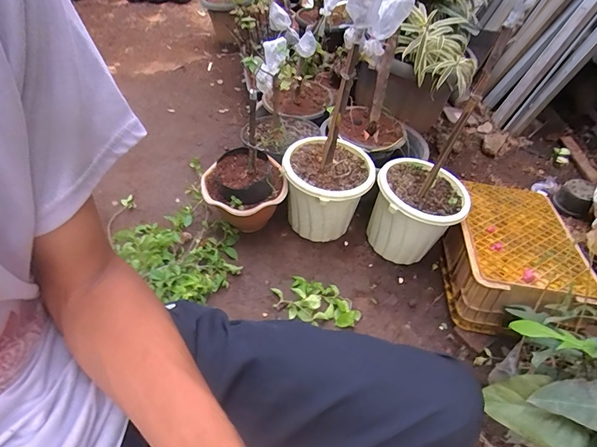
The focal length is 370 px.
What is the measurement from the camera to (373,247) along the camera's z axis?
3.883 ft

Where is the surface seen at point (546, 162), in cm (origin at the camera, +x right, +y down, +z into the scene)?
(113.5, -28.0, 166.1)

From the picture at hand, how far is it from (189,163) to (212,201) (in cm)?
41.5

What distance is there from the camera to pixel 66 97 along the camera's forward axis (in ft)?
0.738

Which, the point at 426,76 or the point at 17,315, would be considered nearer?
the point at 17,315

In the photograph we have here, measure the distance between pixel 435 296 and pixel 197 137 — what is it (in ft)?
3.591

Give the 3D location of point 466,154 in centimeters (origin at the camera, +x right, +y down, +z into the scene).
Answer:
(75.5, -31.1, 164.0)

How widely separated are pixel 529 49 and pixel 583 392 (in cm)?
187.8

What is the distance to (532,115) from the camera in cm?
171.5

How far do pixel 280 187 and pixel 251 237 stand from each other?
20.7 cm

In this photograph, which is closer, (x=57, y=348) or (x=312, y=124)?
(x=57, y=348)

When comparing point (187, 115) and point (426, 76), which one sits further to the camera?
point (187, 115)

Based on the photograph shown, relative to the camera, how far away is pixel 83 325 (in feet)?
0.915

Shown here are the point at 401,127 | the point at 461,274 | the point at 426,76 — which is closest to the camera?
the point at 461,274

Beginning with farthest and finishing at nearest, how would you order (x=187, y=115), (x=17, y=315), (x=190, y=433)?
(x=187, y=115)
(x=17, y=315)
(x=190, y=433)

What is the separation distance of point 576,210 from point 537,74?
74.3 centimetres

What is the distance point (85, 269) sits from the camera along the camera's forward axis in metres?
0.280

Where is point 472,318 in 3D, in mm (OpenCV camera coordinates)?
(460, 252, 978)

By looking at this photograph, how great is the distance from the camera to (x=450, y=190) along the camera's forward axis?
3.591 feet

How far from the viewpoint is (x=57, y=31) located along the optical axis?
0.672 feet

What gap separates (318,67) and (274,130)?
1.944 feet

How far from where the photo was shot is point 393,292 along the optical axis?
110.0cm

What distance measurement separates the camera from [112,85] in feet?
0.835
